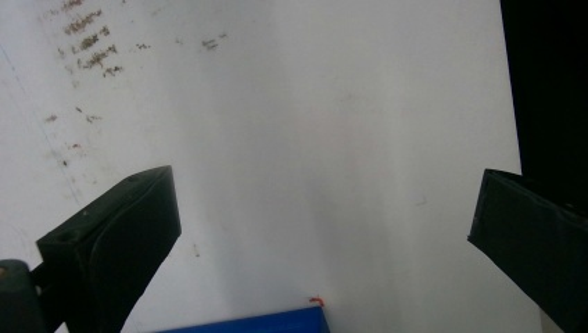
Question: How far is the point at (178,314) from me, looking through this camera?
Answer: 0.235m

Question: What's the depth to the point at (140,136)?
Answer: 0.203m

Question: distance from camera to the point at (375,72)?
Answer: 0.178m

Question: From where the camera stands, is the point at (411,117) or the point at (156,308) closer?
Answer: the point at (411,117)

Question: How far away from the viewer does the point at (520,199) sit?
Answer: 0.072m

Question: please estimate depth for the point at (494,111)
Answer: 0.176m

Question: How far is it from the point at (411,117) over to the point at (178,314)?
Answer: 0.224m

